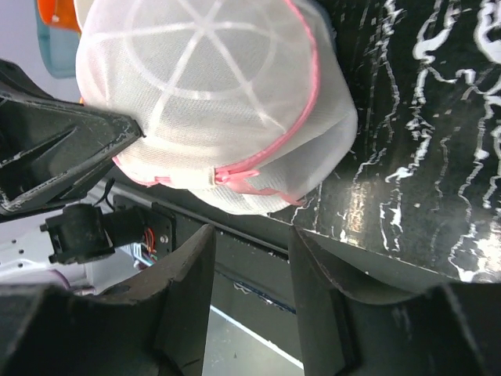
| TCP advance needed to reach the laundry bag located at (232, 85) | 0.074m |
